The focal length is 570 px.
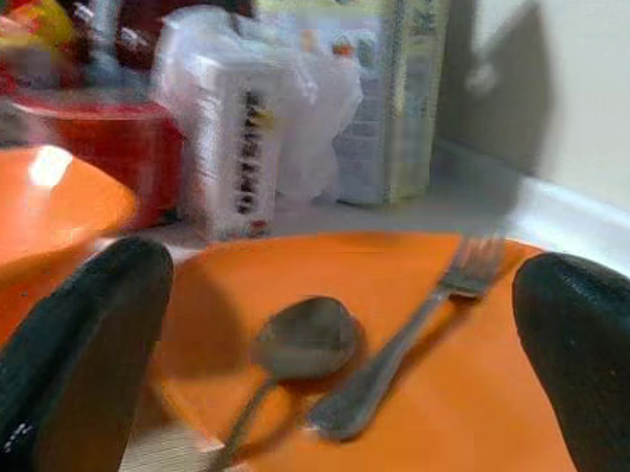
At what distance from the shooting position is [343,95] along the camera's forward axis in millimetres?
362

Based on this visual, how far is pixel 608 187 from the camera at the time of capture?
366 mm

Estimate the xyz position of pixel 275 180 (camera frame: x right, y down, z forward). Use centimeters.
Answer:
(-2.5, -3.5, 35.9)

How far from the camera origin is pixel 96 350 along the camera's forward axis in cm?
7.2

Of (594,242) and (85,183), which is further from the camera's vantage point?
(594,242)

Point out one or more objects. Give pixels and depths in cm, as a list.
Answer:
- spoon (296, 339): 24.4 cm
- red tub (106, 134): 33.2 cm
- fork (407, 327): 25.8 cm

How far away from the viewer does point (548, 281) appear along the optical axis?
0.094 meters

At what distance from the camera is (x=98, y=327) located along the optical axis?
2.88 inches

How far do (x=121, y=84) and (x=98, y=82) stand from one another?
0.017 meters

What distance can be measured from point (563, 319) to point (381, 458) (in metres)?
0.121

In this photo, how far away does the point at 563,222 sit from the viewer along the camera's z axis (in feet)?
1.289

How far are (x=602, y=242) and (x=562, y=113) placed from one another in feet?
0.316

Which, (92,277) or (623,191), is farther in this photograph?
(623,191)

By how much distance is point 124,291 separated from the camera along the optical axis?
83mm

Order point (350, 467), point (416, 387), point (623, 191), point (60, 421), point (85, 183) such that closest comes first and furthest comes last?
1. point (60, 421)
2. point (350, 467)
3. point (416, 387)
4. point (85, 183)
5. point (623, 191)

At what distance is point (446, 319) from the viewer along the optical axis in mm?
275

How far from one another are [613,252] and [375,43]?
0.203 m

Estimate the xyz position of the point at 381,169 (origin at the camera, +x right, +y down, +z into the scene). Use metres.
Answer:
(0.049, -0.049, 0.419)
